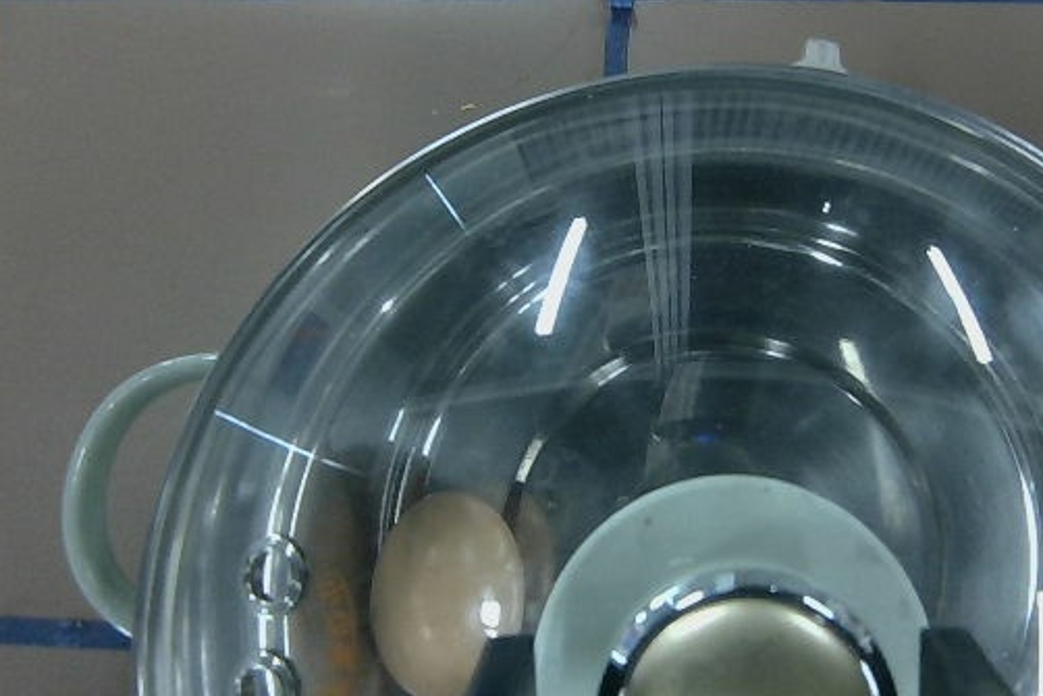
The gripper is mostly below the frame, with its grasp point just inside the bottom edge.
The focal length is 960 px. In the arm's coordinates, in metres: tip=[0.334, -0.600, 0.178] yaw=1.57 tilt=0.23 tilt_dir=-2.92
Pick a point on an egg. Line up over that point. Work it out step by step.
Egg: pixel (447, 584)
Spot straight below the gripper: (725, 684)
Error right in the picture: about -0.065 m
Error up in the picture: about 0.008 m
Picture right, in the arm's axes = (cos(yaw), sin(yaw)) = (cos(1.57), sin(1.57)) = (0.001, 1.000)
Picture up, in the arm's axes = (-sin(yaw), cos(yaw)) = (-1.000, 0.001)
Move = error right * picture right + error up * picture up = -0.065 * (0.001, 1.000) + 0.008 * (-1.000, 0.001) = (-0.008, -0.065) m
New position = tip + move = (0.334, -0.600) + (-0.008, -0.065) = (0.326, -0.665) m
Length of the move = sqrt((-0.008)^2 + (-0.065)^2) = 0.065 m
Lined up before the move (within 0.02 m)? 0.065 >= 0.02, so no
